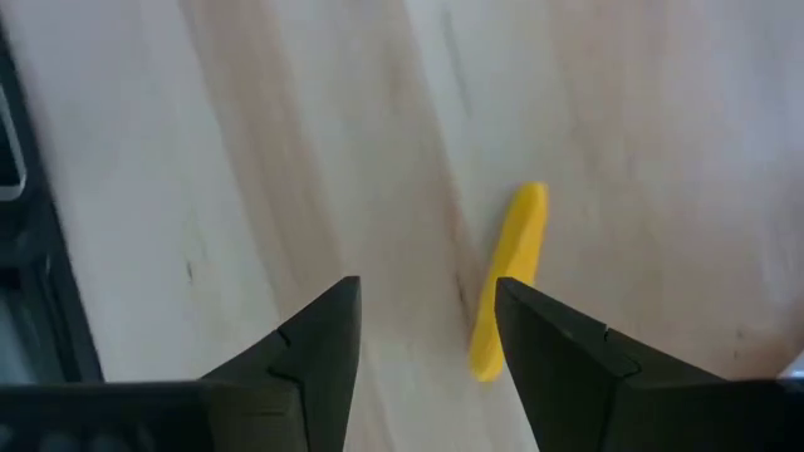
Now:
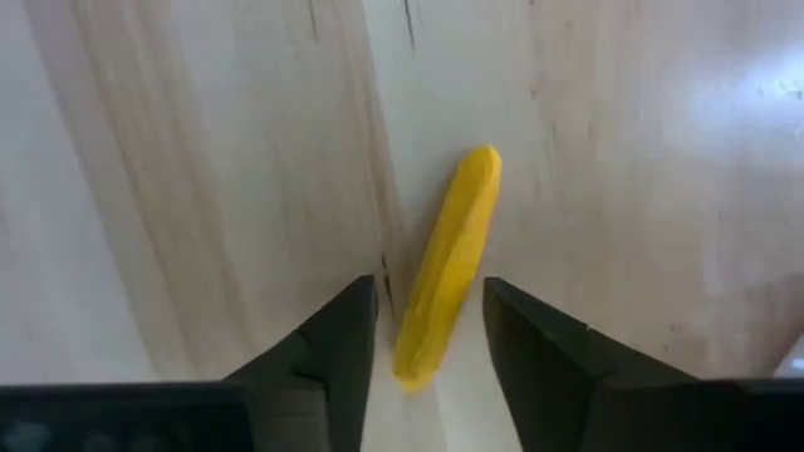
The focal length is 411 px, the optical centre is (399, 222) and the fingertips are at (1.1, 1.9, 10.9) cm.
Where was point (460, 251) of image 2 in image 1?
[515, 266]
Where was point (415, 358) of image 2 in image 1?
[484, 353]
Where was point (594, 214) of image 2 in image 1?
[643, 230]
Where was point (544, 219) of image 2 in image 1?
[596, 238]
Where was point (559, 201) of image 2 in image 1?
[607, 222]
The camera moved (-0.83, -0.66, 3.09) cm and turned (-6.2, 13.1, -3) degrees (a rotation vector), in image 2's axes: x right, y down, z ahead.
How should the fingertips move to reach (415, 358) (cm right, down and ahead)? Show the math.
In image 1: (484, 353)
Lens distortion: small
Corrected for the turn = (484, 353) rotated by (6.2, -13.1, 3) degrees = (382, 305)
Shift in y = 305 - 358 = -53 px
Pixels from centre = 305 - 222 = 83 px
Depth = (focal length * move down - pixels from centre * move ahead) / shift = (411 * (-0.66) - 83 * 3.09) / (-53) = (-271.26 - 256.47) / (-53) = -527.73 / (-53) = 10.0 cm
Right of the camera = (x - centre x) * depth / focal length = (415 - 399) * 10.0 / 411 = 0.4 cm
Down from the camera = (y - centre y) * depth / focal length = (358 - 222) * 10.0 / 411 = 3.3 cm
From the fingertips = (right, down, depth) - fingertips = (0.4, 3.3, 10.0) - (1.1, 1.9, 10.9) = (-0.7, 1.4, -0.9) cm
Between the fingers? maybe
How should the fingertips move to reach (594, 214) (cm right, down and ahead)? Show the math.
In image 1: (643, 230)
Lens distortion: small
Corrected for the turn = (643, 230) rotated by (6.2, -13.1, 3) degrees = (530, 196)
Shift in x = 530 - 594 = -64 px
Pixels from centre = 530 - 399 = 131 px
Depth = (focal length * move right - pixels from centre * move ahead) / shift = (411 * (-0.83) - 131 * 3.09) / (-64) = (-341.13 - 404.79) / (-64) = -745.92 / (-64) = 11.7 cm
Right of the camera = (x - centre x) * depth / focal length = (594 - 399) * 11.7 / 411 = 5.6 cm
Down from the camera = (y - centre y) * depth / focal length = (214 - 222) * 11.7 / 411 = -0.2 cm
From the fingertips = (right, down, depth) - fingertips = (5.6, -0.2, 11.7) - (1.1, 1.9, 10.9) = (4.5, -2.1, 0.8) cm
Between the fingers? maybe
